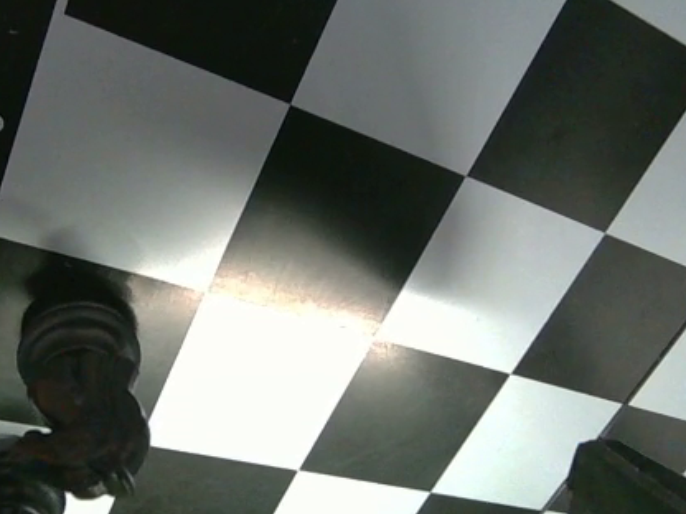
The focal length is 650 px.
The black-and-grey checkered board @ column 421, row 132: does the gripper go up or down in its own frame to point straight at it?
up

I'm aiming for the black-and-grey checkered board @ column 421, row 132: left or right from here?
right

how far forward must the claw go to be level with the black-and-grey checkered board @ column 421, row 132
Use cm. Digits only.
2.2

